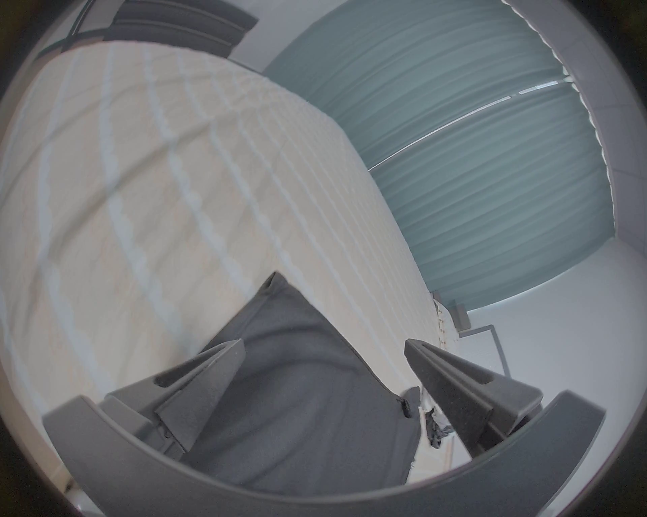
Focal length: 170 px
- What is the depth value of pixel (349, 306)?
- 31.5 centimetres
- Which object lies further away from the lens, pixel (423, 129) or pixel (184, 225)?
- pixel (423, 129)
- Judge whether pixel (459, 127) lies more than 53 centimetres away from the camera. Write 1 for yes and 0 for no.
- 1
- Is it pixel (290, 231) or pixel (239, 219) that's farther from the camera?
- pixel (290, 231)
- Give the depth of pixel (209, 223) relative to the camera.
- 16.7 centimetres
